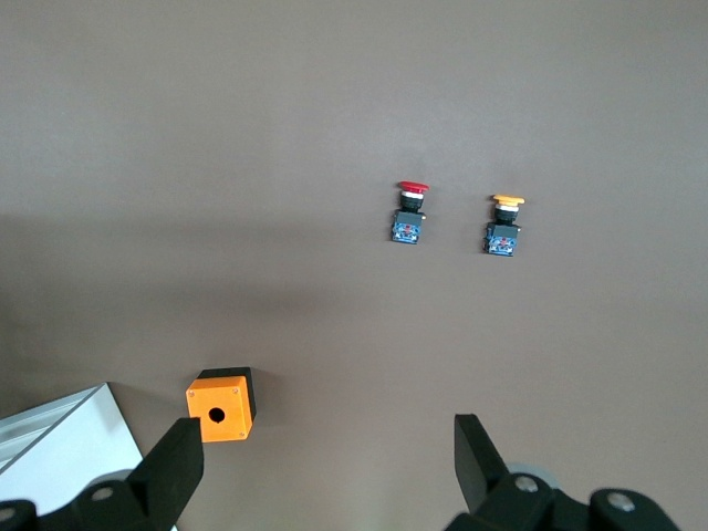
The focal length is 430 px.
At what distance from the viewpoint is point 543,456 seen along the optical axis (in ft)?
2.129

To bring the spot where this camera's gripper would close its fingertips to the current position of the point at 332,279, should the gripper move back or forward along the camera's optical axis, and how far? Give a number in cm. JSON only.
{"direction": "forward", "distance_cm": 42.9}

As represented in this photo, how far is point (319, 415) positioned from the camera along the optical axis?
63.2 centimetres

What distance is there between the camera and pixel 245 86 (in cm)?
54.3

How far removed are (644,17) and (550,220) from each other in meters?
0.271

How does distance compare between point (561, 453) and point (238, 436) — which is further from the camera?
point (561, 453)

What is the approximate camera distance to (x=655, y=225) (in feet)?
1.907

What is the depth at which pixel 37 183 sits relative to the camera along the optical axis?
563mm

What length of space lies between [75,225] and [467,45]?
56.6cm

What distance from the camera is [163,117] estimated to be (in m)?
0.550

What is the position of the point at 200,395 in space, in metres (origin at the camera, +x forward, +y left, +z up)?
(0.559, 0.204, -0.168)

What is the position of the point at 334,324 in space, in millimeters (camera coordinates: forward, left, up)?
(605, 31, -81)

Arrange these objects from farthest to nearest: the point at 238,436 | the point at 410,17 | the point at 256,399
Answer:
the point at 256,399 → the point at 238,436 → the point at 410,17

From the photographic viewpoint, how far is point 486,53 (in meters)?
0.537

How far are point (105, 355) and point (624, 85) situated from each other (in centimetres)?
79.5

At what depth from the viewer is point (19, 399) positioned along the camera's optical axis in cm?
62.1

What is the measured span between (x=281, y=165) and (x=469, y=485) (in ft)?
1.619

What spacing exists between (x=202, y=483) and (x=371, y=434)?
0.271 metres

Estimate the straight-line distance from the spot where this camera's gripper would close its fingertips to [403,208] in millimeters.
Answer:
423

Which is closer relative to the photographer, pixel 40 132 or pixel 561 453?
pixel 40 132

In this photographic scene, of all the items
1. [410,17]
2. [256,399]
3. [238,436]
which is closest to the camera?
[410,17]

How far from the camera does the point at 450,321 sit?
1.989 feet

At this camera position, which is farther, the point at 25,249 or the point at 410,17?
the point at 25,249

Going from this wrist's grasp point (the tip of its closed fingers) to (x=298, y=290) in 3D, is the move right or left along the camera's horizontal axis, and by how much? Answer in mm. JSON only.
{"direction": "left", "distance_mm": 70}

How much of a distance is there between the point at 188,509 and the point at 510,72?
784mm

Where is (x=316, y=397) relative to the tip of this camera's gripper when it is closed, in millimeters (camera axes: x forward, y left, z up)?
(463, 47, -131)

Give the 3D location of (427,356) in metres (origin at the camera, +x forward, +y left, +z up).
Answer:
(0.616, -0.102, -0.129)
